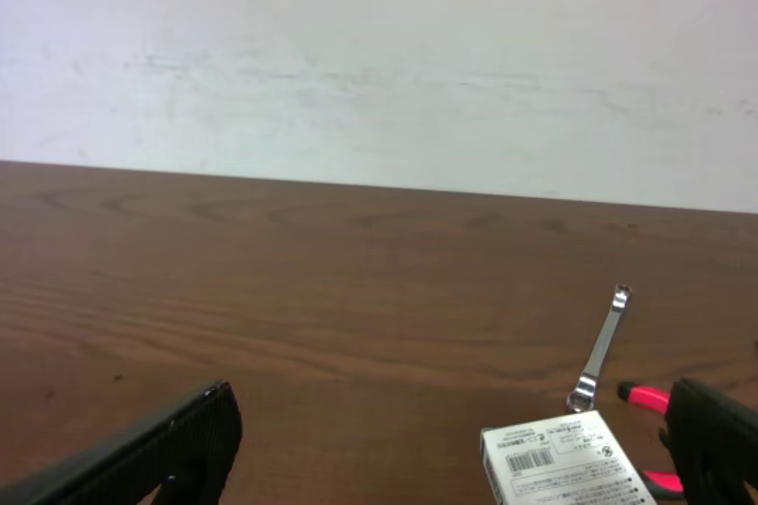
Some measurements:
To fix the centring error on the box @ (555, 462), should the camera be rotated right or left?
Right.

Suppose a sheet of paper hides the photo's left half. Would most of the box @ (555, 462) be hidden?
No.

